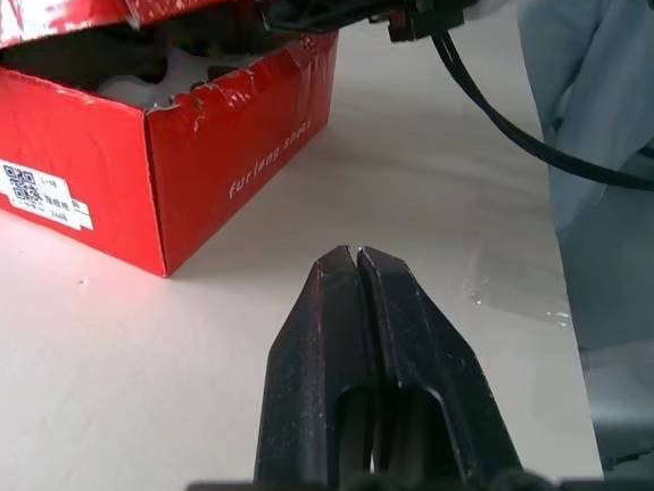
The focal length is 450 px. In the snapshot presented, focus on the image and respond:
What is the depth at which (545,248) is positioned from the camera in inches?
9.82

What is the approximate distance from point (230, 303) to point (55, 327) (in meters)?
0.070

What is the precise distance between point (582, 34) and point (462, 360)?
1033mm

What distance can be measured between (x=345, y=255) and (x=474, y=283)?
154 mm

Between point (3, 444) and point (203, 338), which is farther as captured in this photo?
point (203, 338)

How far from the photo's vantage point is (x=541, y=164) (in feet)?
1.047

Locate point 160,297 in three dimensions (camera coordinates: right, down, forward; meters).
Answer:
(-0.072, 0.023, 0.193)

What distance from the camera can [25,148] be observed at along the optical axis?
188mm

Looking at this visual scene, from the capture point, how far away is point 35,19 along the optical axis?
14.7 cm

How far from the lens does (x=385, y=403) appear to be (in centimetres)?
6.2

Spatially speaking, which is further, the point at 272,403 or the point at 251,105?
the point at 251,105

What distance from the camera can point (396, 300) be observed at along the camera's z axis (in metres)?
0.072

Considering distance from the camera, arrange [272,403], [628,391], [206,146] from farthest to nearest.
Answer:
[628,391], [206,146], [272,403]

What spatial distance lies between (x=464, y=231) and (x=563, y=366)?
0.088 m

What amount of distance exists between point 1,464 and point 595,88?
3.439 ft

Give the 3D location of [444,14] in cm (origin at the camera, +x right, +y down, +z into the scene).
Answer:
(5.4, -10.7, 20.7)

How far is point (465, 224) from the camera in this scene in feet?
0.842

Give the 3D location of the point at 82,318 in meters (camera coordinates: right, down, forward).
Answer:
(-0.100, 0.030, 0.180)

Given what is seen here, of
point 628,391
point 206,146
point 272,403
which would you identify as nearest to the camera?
point 272,403

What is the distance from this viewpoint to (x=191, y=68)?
0.249m

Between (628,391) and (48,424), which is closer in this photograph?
(48,424)

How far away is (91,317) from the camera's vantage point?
0.595 ft

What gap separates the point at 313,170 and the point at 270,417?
0.230 m
